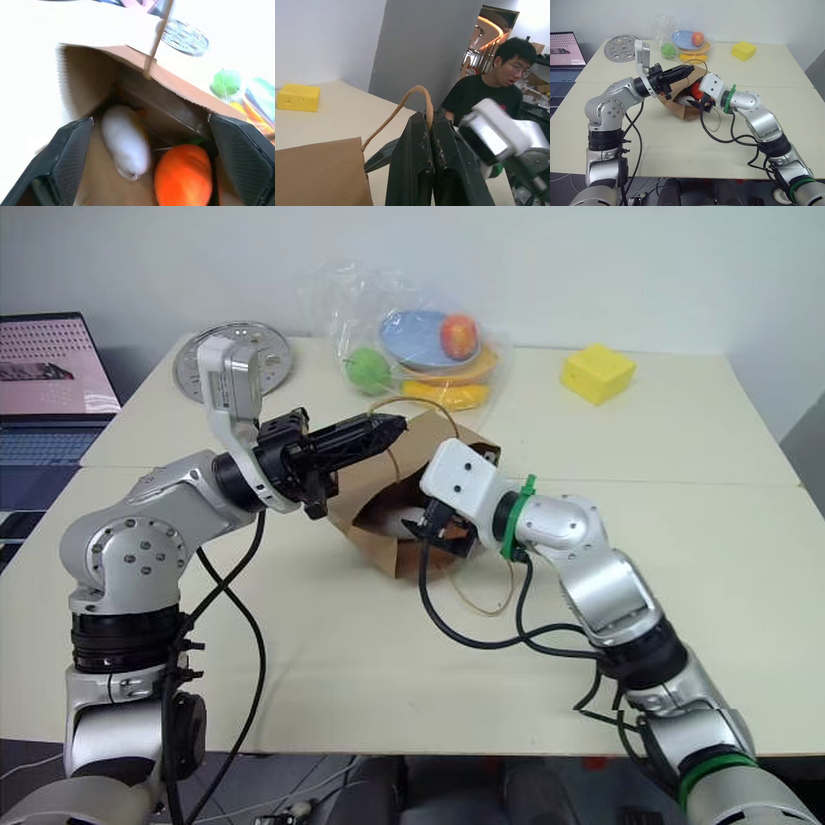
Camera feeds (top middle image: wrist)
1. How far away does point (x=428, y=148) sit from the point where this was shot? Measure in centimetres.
6 centimetres
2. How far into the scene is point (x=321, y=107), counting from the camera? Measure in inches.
22 inches
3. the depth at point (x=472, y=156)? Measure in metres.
0.06 metres
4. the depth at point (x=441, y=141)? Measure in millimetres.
65 millimetres
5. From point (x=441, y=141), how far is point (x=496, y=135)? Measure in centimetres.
10 centimetres
